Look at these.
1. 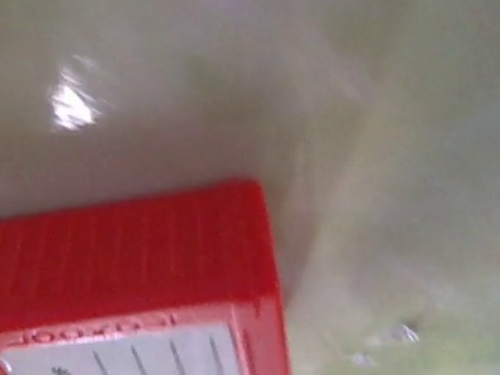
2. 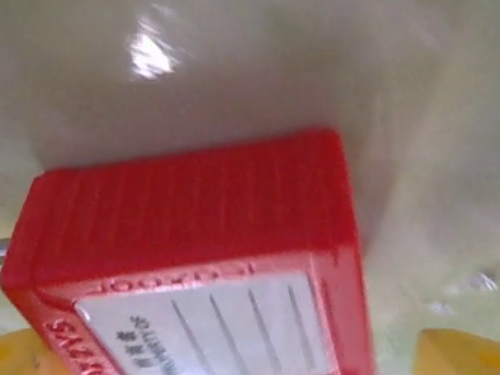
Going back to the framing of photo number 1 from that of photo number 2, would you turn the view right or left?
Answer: right
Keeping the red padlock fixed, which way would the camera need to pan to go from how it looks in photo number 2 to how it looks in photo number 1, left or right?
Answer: right
